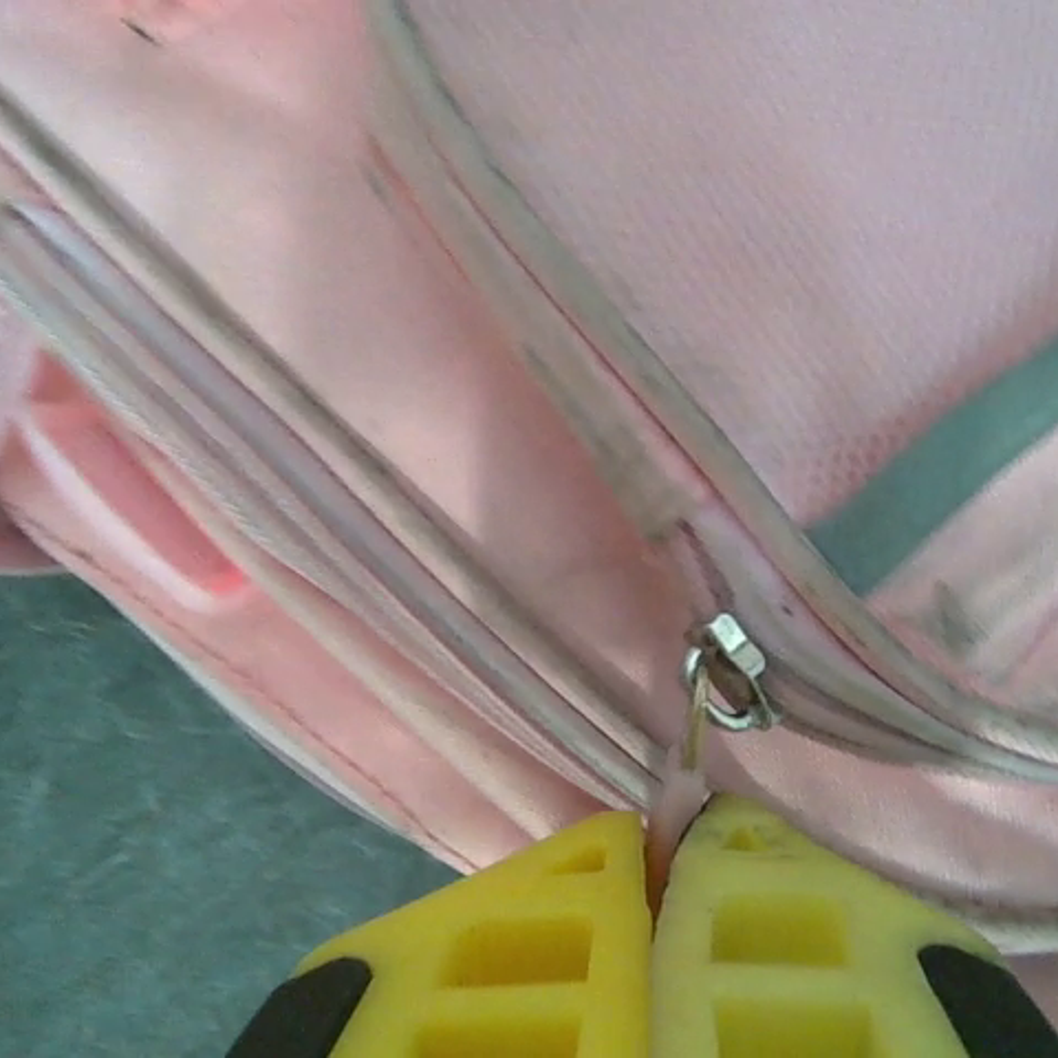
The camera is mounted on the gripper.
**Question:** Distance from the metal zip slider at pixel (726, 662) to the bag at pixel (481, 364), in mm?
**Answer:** It's about 41 millimeters.

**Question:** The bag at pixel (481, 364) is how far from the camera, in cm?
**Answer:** About 9.3 centimeters.

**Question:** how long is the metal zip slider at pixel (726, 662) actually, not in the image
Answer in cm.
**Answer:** around 1.3 centimeters

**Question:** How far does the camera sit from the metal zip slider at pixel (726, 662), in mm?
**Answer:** 92 millimeters.

